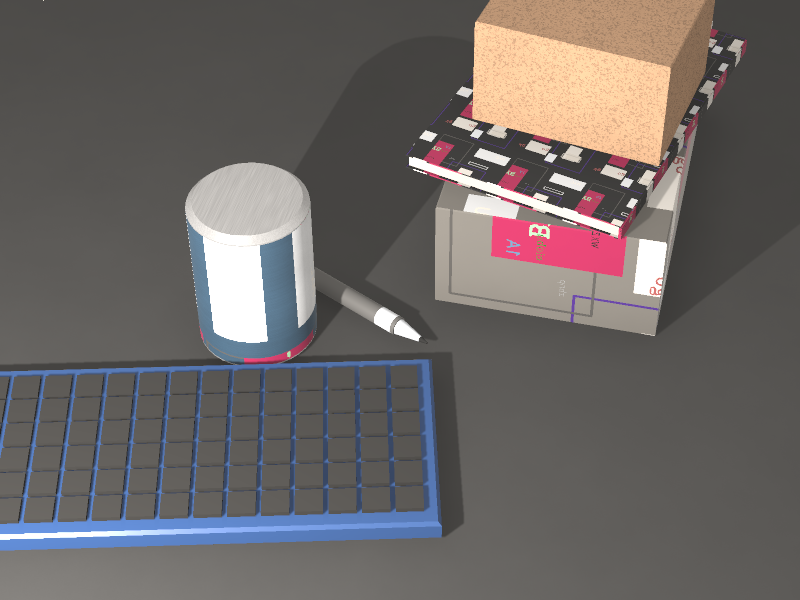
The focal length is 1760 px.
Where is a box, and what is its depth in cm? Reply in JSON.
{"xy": [592, 70], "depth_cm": 106.2}
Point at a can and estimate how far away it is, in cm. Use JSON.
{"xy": [252, 263], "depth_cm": 102.9}
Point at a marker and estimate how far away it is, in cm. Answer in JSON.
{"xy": [364, 306], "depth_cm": 111.7}
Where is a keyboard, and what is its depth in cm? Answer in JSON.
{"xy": [218, 455], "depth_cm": 102.1}
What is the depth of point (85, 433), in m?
1.035
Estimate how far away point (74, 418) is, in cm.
104.4
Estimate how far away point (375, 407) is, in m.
1.047
